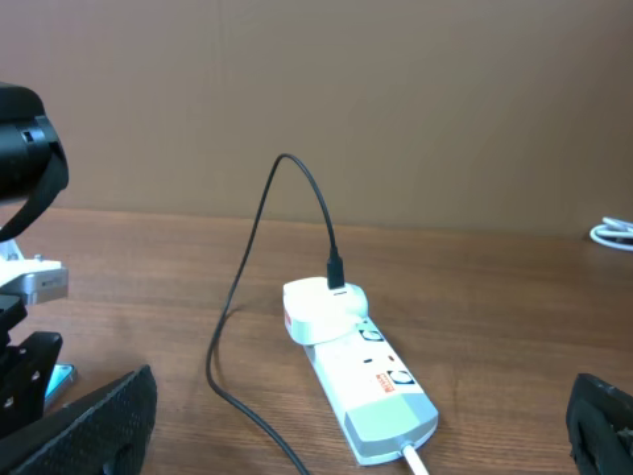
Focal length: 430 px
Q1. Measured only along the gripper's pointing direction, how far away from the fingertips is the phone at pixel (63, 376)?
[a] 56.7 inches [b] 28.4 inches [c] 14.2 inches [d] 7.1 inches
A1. d

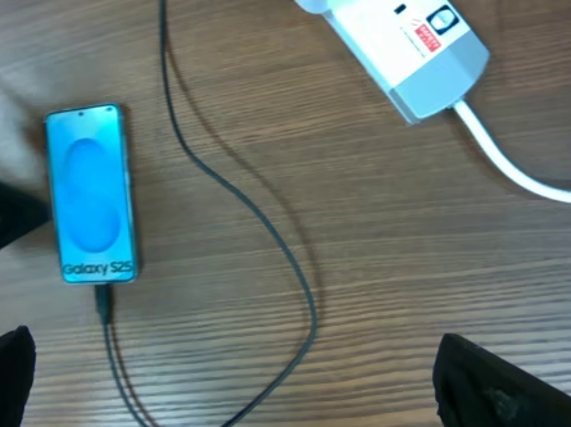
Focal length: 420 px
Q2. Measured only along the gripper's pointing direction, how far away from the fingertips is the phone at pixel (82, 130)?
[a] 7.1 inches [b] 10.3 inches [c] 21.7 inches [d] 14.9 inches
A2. b

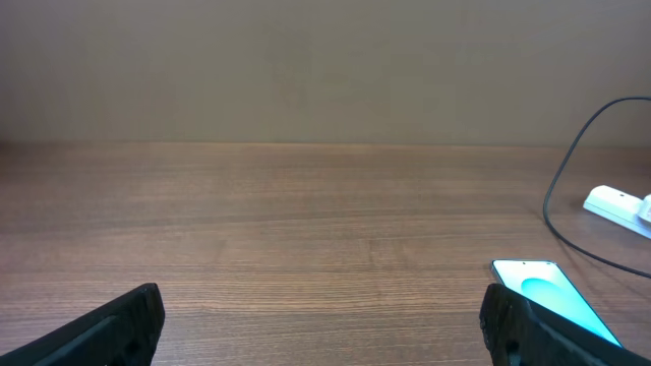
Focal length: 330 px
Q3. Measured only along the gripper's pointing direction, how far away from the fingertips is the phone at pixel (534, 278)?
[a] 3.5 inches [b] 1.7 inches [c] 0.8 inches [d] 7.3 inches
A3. d

